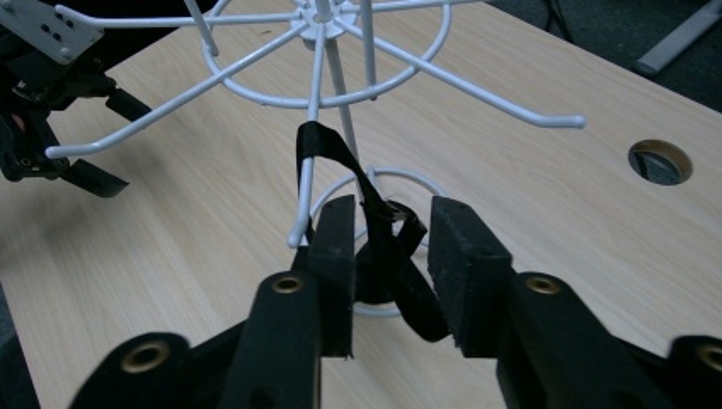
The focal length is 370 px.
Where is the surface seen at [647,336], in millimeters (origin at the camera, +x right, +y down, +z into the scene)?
(205, 94, 262)

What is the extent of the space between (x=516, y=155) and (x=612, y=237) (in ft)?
0.34

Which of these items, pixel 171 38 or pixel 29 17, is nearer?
pixel 29 17

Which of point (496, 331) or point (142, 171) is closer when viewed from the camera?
point (496, 331)

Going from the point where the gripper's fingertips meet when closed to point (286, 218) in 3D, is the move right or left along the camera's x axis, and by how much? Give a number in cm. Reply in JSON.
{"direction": "left", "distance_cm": 7.7}

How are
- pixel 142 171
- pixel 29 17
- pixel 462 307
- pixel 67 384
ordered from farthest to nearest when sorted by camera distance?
1. pixel 142 171
2. pixel 67 384
3. pixel 29 17
4. pixel 462 307

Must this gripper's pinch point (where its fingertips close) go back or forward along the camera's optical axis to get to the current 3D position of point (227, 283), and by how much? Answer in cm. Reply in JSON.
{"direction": "forward", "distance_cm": 20.7}

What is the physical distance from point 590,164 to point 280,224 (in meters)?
0.29

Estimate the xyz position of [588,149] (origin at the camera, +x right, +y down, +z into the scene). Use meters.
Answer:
(0.210, -0.051, 0.339)

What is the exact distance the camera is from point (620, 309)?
0.27 meters

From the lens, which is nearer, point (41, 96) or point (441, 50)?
point (41, 96)

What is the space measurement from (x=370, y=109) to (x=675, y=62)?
126.8 centimetres

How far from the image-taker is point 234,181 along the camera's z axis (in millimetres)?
372

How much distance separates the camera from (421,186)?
34.2 cm

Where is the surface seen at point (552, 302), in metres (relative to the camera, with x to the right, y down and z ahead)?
(0.034, 0.017, 0.065)

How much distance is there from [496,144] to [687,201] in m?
0.16

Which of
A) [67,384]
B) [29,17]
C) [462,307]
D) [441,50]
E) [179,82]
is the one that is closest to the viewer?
[462,307]

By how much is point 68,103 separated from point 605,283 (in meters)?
0.47

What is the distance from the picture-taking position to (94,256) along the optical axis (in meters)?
0.35

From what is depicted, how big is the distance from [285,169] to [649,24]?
147.7 centimetres

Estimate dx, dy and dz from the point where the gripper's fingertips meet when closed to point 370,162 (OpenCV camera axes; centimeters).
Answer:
(0.1, -4.7, 24.9)

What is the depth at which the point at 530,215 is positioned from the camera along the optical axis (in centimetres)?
31.6

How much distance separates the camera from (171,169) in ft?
1.28

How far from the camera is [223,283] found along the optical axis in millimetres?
320

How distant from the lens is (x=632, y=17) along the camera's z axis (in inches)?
49.74

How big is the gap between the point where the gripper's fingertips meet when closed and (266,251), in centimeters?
23.9

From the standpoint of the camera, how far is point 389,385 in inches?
10.45
